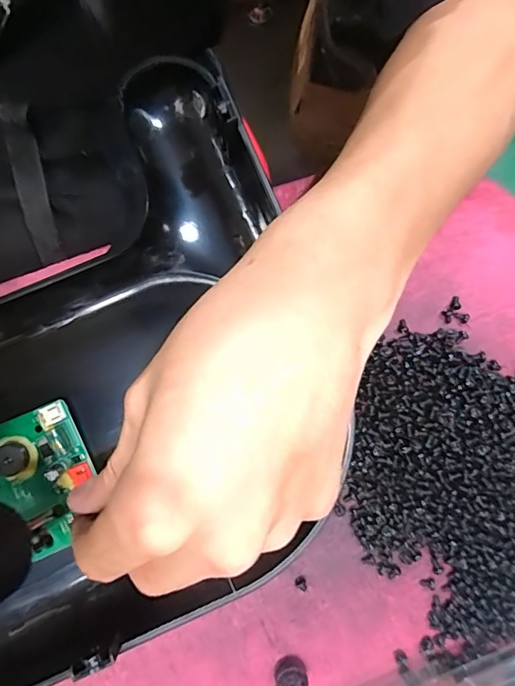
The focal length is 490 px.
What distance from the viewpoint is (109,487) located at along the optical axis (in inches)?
7.10

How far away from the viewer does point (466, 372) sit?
22.2cm

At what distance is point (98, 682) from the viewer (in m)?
0.23

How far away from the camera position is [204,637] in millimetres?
227

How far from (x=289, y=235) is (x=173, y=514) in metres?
0.09

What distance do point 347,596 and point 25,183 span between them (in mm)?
377

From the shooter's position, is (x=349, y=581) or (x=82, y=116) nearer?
(x=349, y=581)

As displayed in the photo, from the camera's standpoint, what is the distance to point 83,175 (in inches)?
15.91

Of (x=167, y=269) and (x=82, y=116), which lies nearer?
(x=167, y=269)

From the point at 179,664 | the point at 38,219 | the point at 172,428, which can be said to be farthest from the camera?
the point at 38,219

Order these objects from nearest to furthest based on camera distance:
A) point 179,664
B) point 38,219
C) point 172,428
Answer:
1. point 172,428
2. point 179,664
3. point 38,219

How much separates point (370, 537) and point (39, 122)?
369mm

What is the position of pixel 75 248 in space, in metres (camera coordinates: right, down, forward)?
(-0.159, -0.083, 0.426)

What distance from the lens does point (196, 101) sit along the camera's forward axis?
0.21 m

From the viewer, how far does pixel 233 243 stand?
0.21 meters

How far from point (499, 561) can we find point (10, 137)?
42.7cm

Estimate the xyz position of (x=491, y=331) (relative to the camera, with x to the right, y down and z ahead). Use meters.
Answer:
(0.110, -0.005, 0.227)

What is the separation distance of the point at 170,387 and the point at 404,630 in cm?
17.4

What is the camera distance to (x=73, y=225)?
421mm

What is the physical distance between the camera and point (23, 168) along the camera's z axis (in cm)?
39.0

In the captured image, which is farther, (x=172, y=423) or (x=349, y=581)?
(x=349, y=581)

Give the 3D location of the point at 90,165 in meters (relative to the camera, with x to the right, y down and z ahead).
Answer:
(-0.138, -0.147, 0.399)
